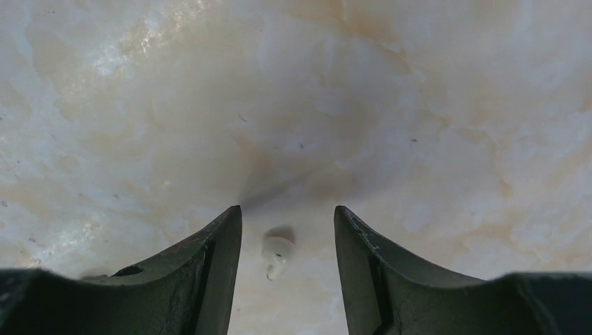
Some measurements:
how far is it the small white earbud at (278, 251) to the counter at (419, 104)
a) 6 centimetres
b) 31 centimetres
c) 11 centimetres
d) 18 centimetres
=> c
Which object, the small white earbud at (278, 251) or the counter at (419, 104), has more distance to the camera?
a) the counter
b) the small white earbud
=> b
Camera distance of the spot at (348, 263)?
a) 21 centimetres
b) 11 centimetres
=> b
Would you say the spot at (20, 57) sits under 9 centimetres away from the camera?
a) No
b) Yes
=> a
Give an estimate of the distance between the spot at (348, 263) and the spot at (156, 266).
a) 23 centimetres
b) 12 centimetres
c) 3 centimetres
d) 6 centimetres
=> d
